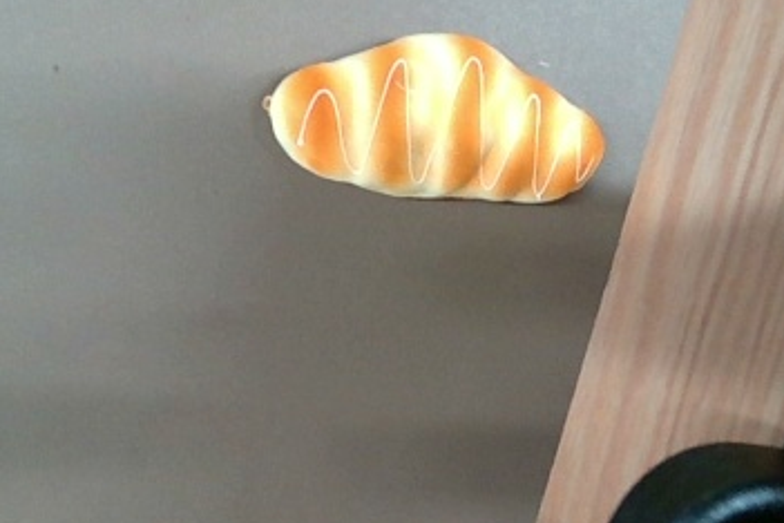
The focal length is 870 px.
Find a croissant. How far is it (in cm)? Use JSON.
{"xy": [441, 121], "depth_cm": 32.2}
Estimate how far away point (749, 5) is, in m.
0.18
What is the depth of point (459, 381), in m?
0.39
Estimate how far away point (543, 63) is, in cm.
36.1
